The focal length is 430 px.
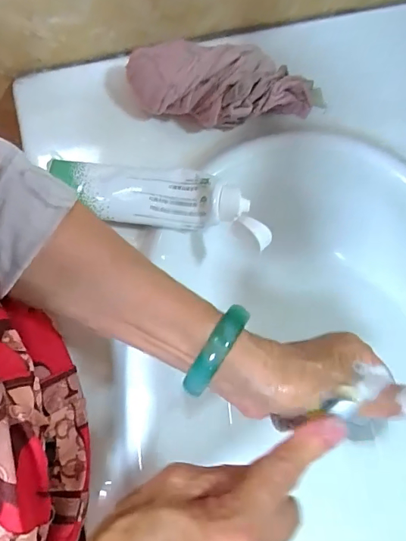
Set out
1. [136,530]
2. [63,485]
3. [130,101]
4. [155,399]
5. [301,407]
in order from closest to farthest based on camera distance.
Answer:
1. [136,530]
2. [301,407]
3. [63,485]
4. [155,399]
5. [130,101]

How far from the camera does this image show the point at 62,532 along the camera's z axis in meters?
0.275

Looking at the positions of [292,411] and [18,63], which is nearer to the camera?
[292,411]

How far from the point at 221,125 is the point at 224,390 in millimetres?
252

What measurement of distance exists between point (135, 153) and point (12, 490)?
11.41 inches

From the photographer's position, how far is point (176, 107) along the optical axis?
396 millimetres

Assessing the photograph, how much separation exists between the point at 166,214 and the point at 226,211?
0.051 metres

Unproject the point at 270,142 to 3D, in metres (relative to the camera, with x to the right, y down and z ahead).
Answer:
(0.062, -0.117, 0.393)

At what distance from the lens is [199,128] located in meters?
0.409

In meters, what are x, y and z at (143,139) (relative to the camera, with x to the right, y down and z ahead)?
(-0.056, -0.123, 0.406)

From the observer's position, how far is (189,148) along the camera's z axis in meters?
0.398

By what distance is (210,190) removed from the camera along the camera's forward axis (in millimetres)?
363

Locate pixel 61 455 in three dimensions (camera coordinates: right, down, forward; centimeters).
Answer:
(-9.4, 12.3, 28.8)

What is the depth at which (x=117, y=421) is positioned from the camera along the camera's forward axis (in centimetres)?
34.6

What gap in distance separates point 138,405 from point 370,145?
305 mm

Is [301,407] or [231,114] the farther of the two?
[231,114]

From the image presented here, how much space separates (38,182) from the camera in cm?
25.3

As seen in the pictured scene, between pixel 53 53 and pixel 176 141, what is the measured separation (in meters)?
0.147

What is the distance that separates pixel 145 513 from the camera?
20.7cm

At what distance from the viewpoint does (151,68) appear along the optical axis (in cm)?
37.3

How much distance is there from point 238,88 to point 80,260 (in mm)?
208

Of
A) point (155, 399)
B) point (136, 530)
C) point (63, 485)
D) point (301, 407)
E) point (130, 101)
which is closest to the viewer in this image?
point (136, 530)
